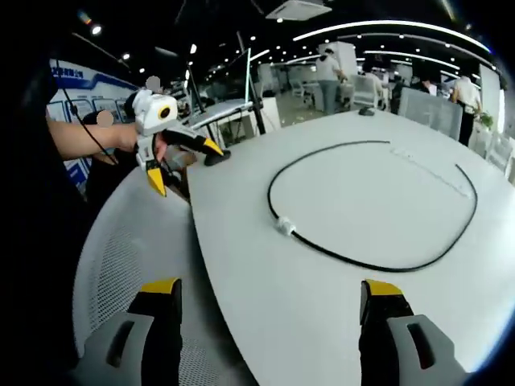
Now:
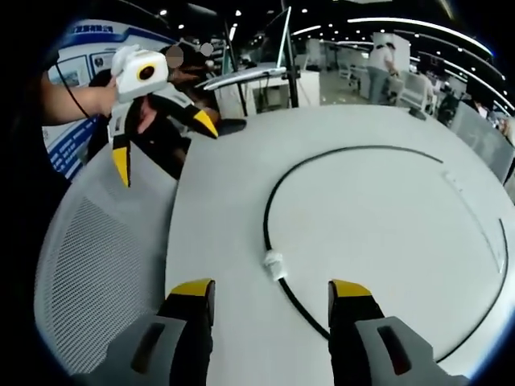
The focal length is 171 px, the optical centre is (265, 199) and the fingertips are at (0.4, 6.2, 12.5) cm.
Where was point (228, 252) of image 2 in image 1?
[248, 230]
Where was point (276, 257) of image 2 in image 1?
[284, 220]
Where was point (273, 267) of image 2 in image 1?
[284, 226]
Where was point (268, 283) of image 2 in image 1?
[283, 238]
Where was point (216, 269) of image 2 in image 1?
[240, 245]
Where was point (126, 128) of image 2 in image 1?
[153, 155]
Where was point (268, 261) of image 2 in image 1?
[280, 225]
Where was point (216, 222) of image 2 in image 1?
[233, 217]
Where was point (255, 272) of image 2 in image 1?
[271, 235]
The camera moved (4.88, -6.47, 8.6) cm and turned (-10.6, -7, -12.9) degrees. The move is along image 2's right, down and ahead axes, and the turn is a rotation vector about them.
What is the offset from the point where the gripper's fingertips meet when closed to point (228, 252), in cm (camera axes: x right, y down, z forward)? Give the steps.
Match in image 1: (248, 230)
Lens distortion: small
With the camera's turn undone = (248, 230) rotated by (10.6, 7, 12.9) degrees = (266, 196)
Shift in y = 196 - 252 = -56 px
Pixels from centre = 196 - 199 = -3 px
Depth = (focal length * move down - pixels from centre * move ahead) / shift = (171 * (-6.47) - (-3) * 8.6) / (-56) = (-1106.37 - (-25.8)) / (-56) = -1080.57 / (-56) = 19.3 cm
Right of the camera ≈ -4.3 cm
Down from the camera ≈ 6.2 cm
Offset = (right, down, depth) - fingertips = (-4.3, 6.2, 19.3) - (0.4, 6.2, 12.5) = (-4.7, 0.0, 6.8) cm
If I closed now, would that point be between the fingertips? no
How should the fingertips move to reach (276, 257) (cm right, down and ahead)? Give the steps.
Match in image 1: (284, 220)
Lens distortion: small
With the camera's turn undone = (284, 220) rotated by (10.6, 7, 12.9) degrees = (303, 195)
Shift in y = 195 - 257 = -62 px
Pixels from centre = 195 - 199 = -4 px
Depth = (focal length * move down - pixels from centre * move ahead) / shift = (171 * (-6.47) - (-4) * 8.6) / (-62) = (-1106.37 - (-34.4)) / (-62) = -1071.97 / (-62) = 17.3 cm
Right of the camera ≈ 1.2 cm
Down from the camera ≈ 6.2 cm
Offset = (right, down, depth) - fingertips = (1.2, 6.2, 17.3) - (0.4, 6.2, 12.5) = (0.8, 0.0, 4.8) cm
If I closed now, would that point be between the fingertips? no
